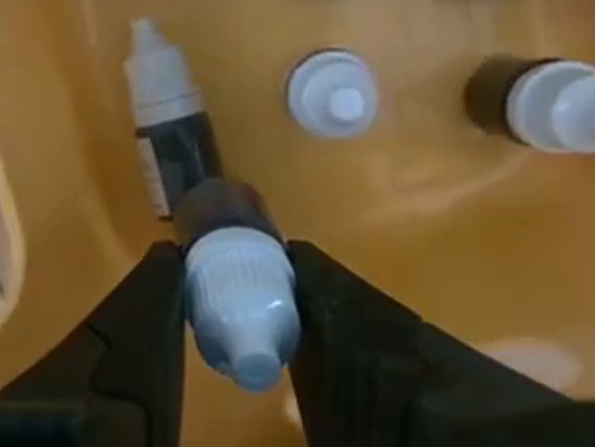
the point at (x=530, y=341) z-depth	5in.
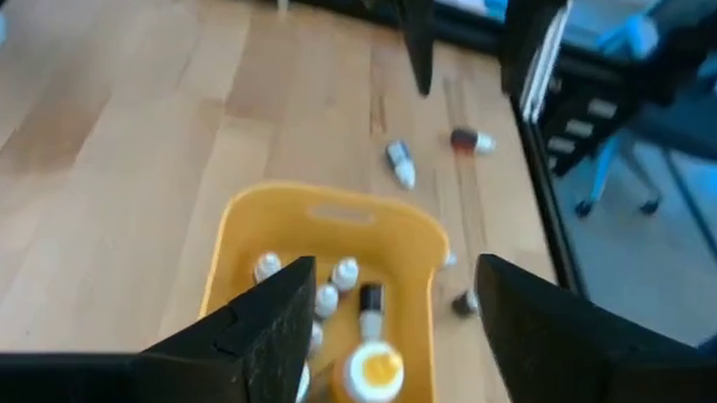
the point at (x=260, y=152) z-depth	14in.
